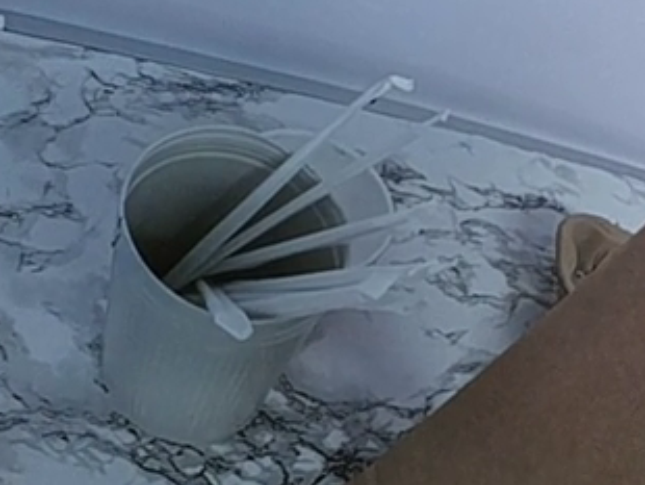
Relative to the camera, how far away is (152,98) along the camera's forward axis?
0.536 metres

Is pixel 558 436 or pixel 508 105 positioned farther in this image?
pixel 508 105

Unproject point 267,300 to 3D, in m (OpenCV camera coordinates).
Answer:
(-0.024, 0.025, 0.298)

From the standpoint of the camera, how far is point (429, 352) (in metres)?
0.485

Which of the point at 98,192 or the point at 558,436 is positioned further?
the point at 98,192

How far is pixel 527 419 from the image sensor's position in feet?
0.756

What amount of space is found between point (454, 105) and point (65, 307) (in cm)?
40.4

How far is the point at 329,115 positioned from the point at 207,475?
0.322 meters

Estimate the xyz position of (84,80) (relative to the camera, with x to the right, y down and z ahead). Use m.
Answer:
(-0.190, -0.124, 0.524)

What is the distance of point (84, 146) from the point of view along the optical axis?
0.491 meters

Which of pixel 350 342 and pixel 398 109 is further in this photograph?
pixel 398 109

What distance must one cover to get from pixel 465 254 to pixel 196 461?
0.271 meters

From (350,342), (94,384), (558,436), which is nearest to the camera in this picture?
(558,436)

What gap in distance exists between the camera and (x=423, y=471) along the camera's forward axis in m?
0.302

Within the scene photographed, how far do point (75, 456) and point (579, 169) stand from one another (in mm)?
525

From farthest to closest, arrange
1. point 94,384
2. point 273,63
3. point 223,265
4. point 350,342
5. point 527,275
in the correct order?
point 273,63 > point 527,275 > point 350,342 > point 94,384 > point 223,265

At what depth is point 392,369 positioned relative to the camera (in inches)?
18.41

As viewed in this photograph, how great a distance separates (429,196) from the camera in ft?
1.878

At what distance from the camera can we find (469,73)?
2.022 feet

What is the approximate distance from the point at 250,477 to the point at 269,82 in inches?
13.18

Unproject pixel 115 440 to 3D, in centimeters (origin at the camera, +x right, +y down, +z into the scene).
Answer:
(-12.1, 11.3, 38.4)

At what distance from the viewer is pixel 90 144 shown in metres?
0.493

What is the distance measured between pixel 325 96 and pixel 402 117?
7.7 centimetres
